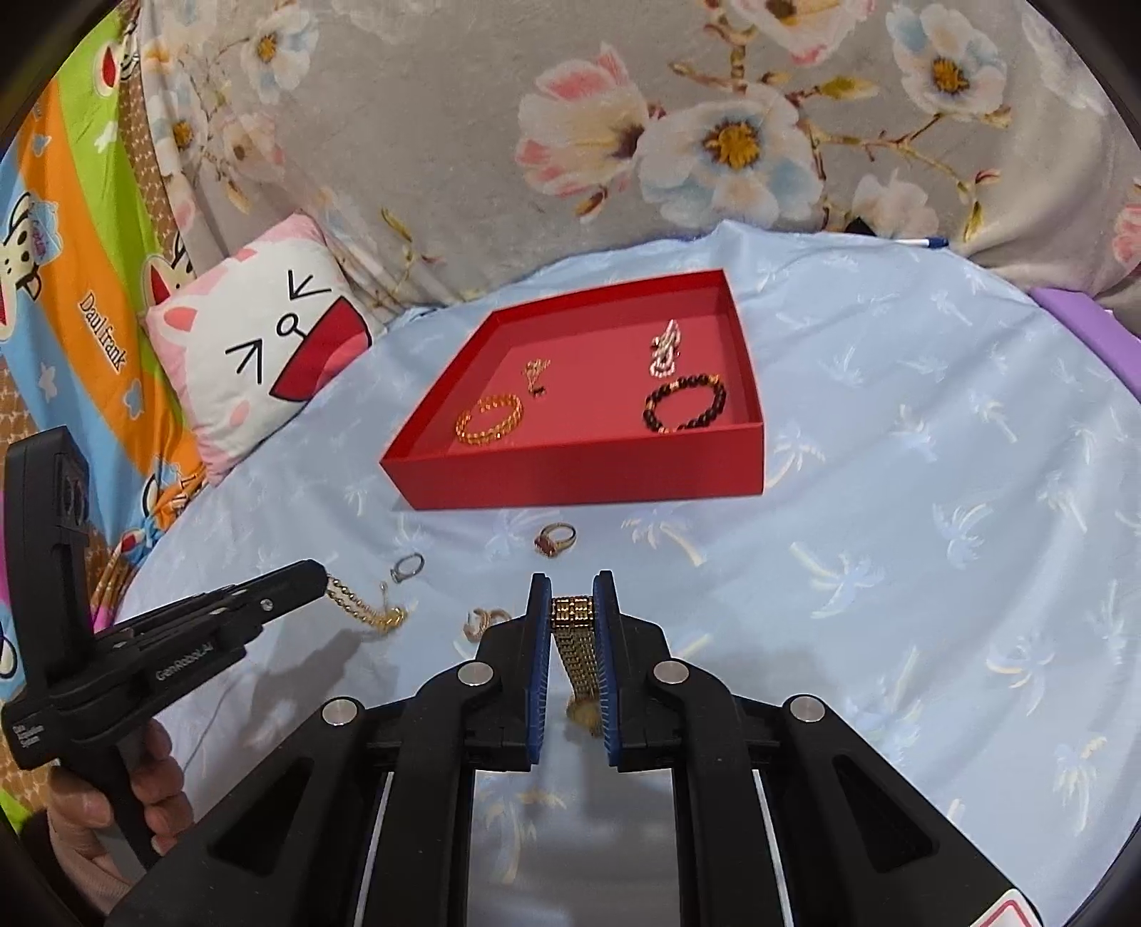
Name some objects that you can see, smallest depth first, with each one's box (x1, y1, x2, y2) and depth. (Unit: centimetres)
- gold ring: [534, 523, 577, 558]; 24.3 cm
- gold ring: [455, 394, 523, 445]; 34.5 cm
- red box: [380, 270, 764, 509]; 39.8 cm
- pink cat pillow: [145, 214, 372, 484]; 48.5 cm

